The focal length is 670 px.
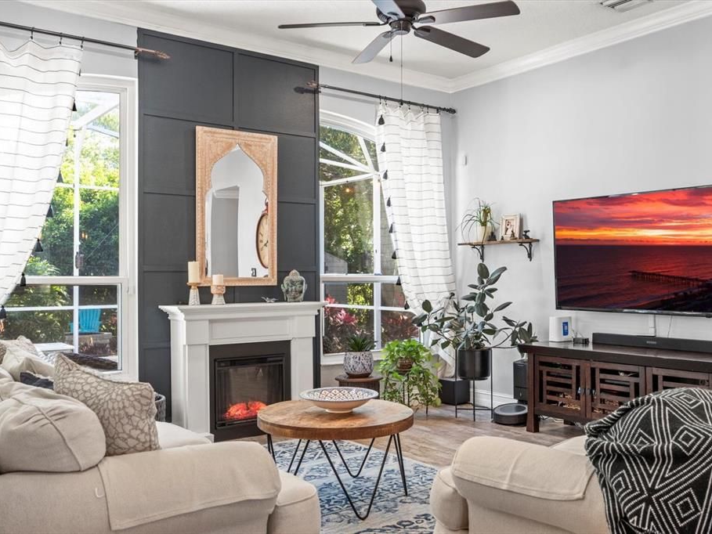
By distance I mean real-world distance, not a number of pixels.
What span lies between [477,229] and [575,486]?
445 cm

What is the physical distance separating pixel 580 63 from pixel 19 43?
4.06 meters

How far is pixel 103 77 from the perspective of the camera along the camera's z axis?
15.1ft

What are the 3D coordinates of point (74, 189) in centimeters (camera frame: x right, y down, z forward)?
(-191, -53, 457)

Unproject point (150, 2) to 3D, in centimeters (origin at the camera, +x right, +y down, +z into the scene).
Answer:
(-138, -177, 451)

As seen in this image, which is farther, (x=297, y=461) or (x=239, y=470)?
(x=297, y=461)

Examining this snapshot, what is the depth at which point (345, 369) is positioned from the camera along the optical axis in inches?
211

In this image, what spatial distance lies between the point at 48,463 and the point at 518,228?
451cm

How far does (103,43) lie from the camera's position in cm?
446

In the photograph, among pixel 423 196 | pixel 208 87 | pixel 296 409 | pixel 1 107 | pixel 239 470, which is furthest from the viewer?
pixel 423 196

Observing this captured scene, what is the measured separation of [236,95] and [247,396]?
7.43 ft

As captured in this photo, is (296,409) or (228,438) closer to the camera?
(296,409)

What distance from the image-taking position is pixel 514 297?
5.82 metres

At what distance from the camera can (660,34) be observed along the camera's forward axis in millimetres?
4776

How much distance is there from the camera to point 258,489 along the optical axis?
6.90 feet

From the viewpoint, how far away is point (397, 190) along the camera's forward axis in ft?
19.5

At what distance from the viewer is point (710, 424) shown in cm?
155

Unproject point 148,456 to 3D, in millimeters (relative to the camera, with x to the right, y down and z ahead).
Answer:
(-630, 574, 2040)

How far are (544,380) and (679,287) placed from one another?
1130 mm

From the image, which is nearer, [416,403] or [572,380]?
[572,380]

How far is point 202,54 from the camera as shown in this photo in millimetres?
4950

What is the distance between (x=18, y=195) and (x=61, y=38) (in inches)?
42.7

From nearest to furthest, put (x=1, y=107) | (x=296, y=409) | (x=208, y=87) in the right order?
1. (x=296, y=409)
2. (x=1, y=107)
3. (x=208, y=87)
